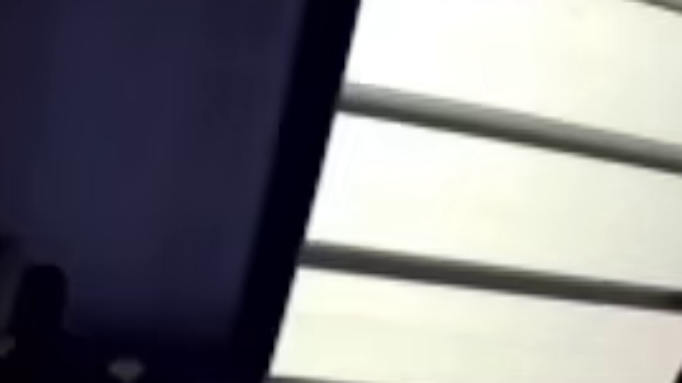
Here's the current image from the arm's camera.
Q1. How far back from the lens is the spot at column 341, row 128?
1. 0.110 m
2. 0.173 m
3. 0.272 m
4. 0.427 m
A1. 3

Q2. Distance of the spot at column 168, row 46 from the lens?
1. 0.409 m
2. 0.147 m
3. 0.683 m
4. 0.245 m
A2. 4

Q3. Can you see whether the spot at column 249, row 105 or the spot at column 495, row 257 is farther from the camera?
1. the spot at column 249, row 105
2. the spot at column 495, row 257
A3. 2

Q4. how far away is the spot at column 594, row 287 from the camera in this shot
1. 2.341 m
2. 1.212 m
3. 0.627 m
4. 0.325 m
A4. 4

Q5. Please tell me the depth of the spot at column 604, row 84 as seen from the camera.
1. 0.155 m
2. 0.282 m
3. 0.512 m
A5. 2

